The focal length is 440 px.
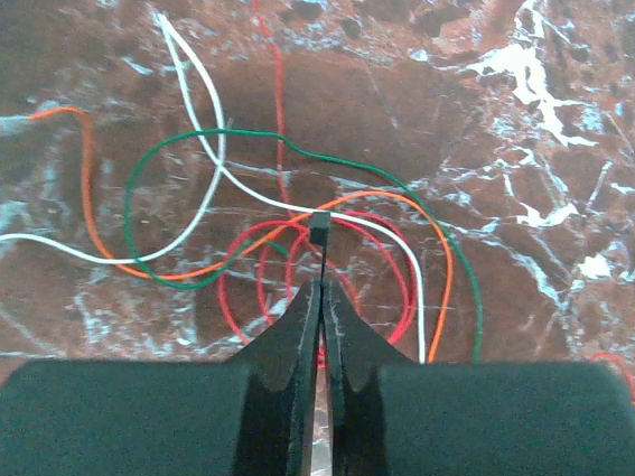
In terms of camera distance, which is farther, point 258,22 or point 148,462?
point 258,22

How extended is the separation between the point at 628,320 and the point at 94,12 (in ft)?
1.14

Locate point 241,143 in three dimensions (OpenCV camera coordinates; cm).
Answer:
(-3.9, -4.8, 22.5)

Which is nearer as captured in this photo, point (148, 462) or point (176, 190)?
point (148, 462)

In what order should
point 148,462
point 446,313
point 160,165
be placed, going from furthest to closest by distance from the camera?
point 446,313
point 160,165
point 148,462

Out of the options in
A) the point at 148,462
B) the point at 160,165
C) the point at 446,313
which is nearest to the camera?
the point at 148,462

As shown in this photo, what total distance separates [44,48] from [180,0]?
0.07 meters

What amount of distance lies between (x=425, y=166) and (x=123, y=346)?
0.593 ft

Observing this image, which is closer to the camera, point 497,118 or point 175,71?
point 175,71

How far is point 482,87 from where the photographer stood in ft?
0.85

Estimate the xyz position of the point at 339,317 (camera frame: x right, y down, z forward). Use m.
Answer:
(0.006, 0.019, 0.107)

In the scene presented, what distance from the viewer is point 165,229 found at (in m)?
0.21

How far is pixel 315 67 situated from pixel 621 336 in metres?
0.24

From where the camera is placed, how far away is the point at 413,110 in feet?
0.81

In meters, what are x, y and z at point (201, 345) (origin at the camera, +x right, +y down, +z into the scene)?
(-0.056, 0.052, 0.211)

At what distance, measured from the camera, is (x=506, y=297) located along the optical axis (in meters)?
0.25

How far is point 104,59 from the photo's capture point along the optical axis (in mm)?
216

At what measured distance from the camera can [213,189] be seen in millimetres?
220

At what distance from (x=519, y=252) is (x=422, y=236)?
0.06 metres

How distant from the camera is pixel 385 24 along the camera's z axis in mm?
250

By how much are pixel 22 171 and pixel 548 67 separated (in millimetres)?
300

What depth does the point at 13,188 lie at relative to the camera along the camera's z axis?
0.661ft

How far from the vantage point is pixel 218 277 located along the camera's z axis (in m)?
0.22
